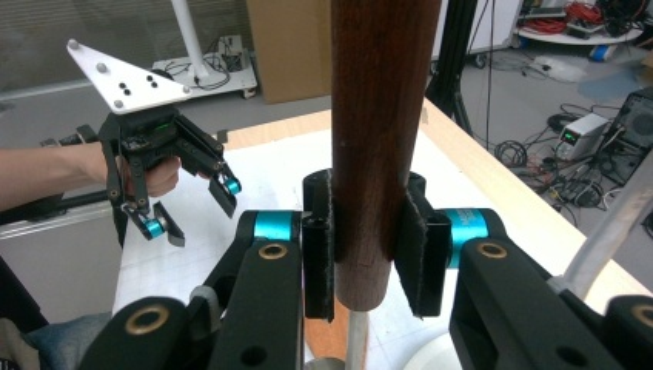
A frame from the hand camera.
What's the camera depth reading for point (321, 70)? Report lengths in centimeters. Roughly is fine.
197 cm.
Estimate the distance from the camera to point (261, 20). Report lengths in centimeters. Roughly is fine.
172 cm.
In this picture, how far from the camera is point (382, 47)? Report lengths in centimeters. Roughly is fine.
6 cm.
In the actual world, point (382, 47) is how far from point (62, 174)? Report lengths in centimeters. Roughly is fine.
43 cm.
Between point (134, 84) and point (619, 62), which is further from where the shot was taken?
Point (619, 62).
distance point (205, 63) and point (134, 84)
Report lengths in centimeters. Roughly is fine.
212 cm.
what's the real distance point (261, 20) to point (619, 62)
Report lengths in centimeters. Roughly is fine.
240 cm.
